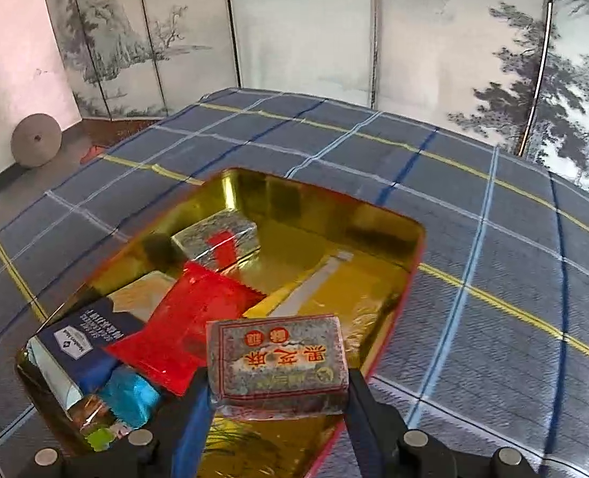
please estimate depth for the light blue wrapper near 128,394
(in meters) Answer in JSON.

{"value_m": 0.138}

quick check: the red packet near 187,329 or the grey speckled block near 219,239 closer to cam? Answer in JSON.

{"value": "red packet"}

Quick check: how far is the gold tin near 390,233 from the plaid tablecloth near 524,346, in meters? Answer in JSON.

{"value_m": 0.136}

Say which is more distant from the camera: the navy box near 90,340 or the plaid tablecloth near 524,346. Answer in JSON.

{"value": "plaid tablecloth"}

